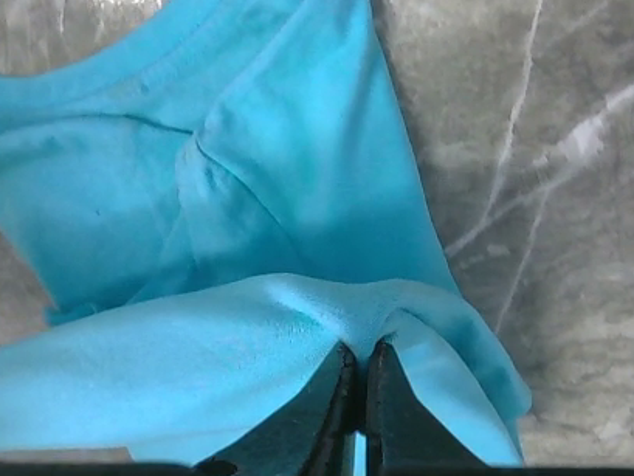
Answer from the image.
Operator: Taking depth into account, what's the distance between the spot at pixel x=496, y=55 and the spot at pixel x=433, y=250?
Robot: That's roughly 7.8 centimetres.
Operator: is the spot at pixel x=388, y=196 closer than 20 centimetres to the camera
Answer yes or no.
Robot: no
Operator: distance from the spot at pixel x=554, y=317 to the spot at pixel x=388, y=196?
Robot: They're about 8.9 centimetres apart.
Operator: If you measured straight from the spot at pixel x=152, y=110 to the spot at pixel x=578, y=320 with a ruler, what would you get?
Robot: Roughly 19.7 centimetres in a straight line.
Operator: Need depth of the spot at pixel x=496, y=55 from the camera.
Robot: Around 21.5 centimetres.
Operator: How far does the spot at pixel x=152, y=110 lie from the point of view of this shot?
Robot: That's 26.0 centimetres.
